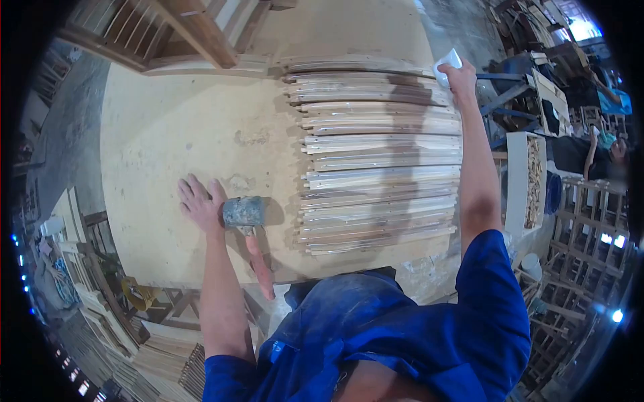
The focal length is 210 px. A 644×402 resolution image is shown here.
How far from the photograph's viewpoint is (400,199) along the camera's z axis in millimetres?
481

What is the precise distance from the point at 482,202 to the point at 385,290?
0.801 feet

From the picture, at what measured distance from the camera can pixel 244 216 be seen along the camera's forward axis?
16.35 inches

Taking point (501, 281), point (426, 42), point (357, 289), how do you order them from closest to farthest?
1. point (501, 281)
2. point (357, 289)
3. point (426, 42)

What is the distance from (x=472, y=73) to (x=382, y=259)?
1.731 feet

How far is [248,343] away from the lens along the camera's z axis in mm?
256

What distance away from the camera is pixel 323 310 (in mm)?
310

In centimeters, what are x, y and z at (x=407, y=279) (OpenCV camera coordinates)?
(64.8, 67.8, 148.7)

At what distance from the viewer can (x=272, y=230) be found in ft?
1.636

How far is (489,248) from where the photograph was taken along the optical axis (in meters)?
0.230

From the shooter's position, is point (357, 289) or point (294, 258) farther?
point (294, 258)

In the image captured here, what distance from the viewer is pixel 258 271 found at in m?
0.480

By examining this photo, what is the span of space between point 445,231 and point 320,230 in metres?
0.356

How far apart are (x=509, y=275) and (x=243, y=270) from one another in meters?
0.587

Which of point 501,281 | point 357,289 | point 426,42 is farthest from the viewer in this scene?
point 426,42

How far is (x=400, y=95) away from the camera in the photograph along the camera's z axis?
1.461 feet

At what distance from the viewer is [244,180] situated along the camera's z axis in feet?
1.561

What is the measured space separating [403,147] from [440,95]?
195 mm

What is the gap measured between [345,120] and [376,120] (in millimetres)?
73

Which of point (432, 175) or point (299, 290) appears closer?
point (432, 175)

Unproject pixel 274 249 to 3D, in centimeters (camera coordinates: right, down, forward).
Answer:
(-13.7, 13.8, 50.7)

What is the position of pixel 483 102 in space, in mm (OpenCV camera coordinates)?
(1363, -819, 1285)

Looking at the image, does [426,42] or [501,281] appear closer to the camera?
[501,281]
